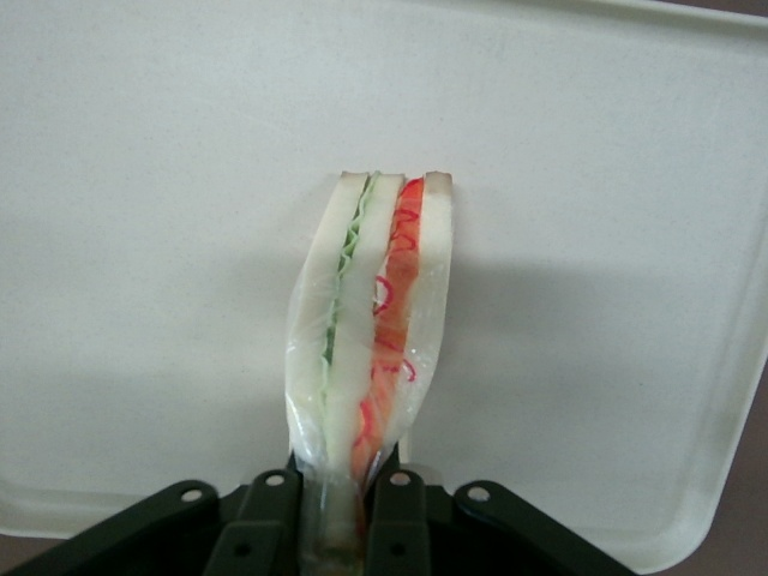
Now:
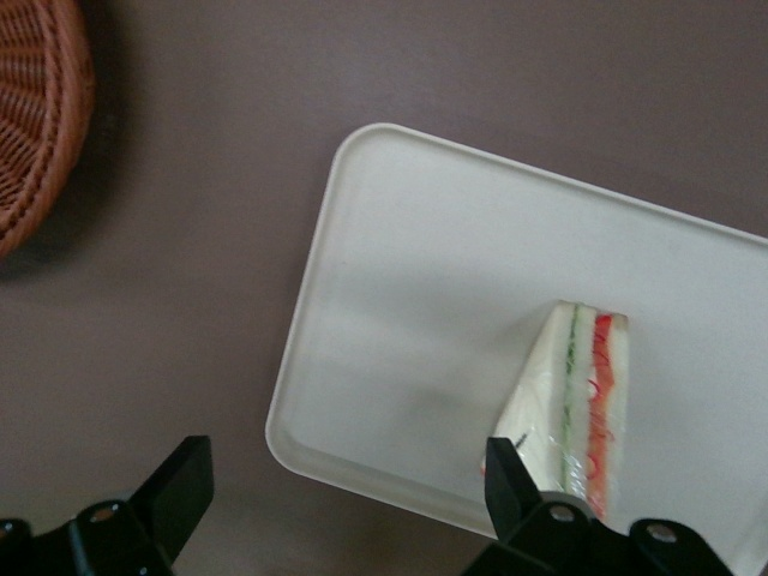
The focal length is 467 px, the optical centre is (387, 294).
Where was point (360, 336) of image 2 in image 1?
[60, 296]
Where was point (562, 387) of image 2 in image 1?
[324, 297]
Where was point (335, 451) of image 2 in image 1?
[81, 485]
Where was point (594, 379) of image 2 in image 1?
[384, 275]
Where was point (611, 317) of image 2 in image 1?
[423, 180]
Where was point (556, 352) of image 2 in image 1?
[323, 243]
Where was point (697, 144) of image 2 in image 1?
out of view
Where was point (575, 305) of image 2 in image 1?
[367, 176]
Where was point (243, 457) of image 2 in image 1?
out of view
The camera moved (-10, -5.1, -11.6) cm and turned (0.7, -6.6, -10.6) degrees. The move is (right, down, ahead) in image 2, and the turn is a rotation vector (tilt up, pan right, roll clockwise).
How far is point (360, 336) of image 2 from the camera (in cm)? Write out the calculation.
In image 1: (60, 296)
Lens distortion: small
With the camera's turn undone = (60, 296) rotated by (-0.7, 6.6, 10.6) degrees = (139, 250)
Parallax in x = 139 - 360 = -221 px
Pixels from centre = 139 - 387 = -248 px
Depth = (focal length * move right - pixels from centre * move ahead) / parallax = (467 * (-10) - (-248) * (-11.6)) / (-221) = (-4670 - 2876.8) / (-221) = -7546.8 / (-221) = 34.1 cm
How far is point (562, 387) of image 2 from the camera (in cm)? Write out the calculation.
In image 1: (324, 297)
Lens distortion: small
With the camera's turn undone = (324, 297) rotated by (-0.7, 6.6, 10.6) degrees = (378, 296)
Parallax in x = 378 - 562 = -184 px
Pixels from centre = 378 - 387 = -9 px
Depth = (focal length * move right - pixels from centre * move ahead) / parallax = (467 * (-10) - (-9) * (-11.6)) / (-184) = (-4670 - 104.4) / (-184) = -4774.4 / (-184) = 25.9 cm
